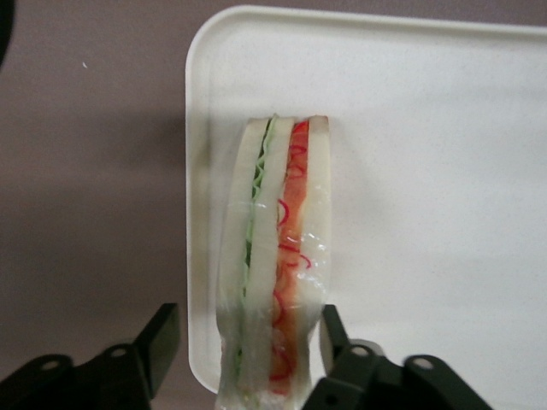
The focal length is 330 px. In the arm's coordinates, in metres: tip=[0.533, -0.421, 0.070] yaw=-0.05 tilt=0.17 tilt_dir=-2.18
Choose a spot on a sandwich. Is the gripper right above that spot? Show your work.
Sandwich: at (279, 264)
Going straight down, the gripper lands at: (251, 315)
Offset right in the picture ≈ 0.015 m
Offset up in the picture ≈ 0.035 m
Picture right, in the arm's axes = (cos(yaw), sin(yaw)) = (cos(-0.05), sin(-0.05)) = (0.999, -0.050)
Picture up, in the arm's axes = (-sin(yaw), cos(yaw)) = (0.050, 0.999)
Move = offset right · picture right + offset up · picture up = 0.015 · (0.999, -0.050) + 0.035 · (0.050, 0.999) = (0.017, 0.034) m
Goal = tip + move = (0.533, -0.421) + (0.017, 0.034) = (0.550, -0.387) m
Distance to move = √(0.017² + 0.034²) = 0.038 m
Lined up (within 0.02 m)? 0.038 ≥ 0.02, so no
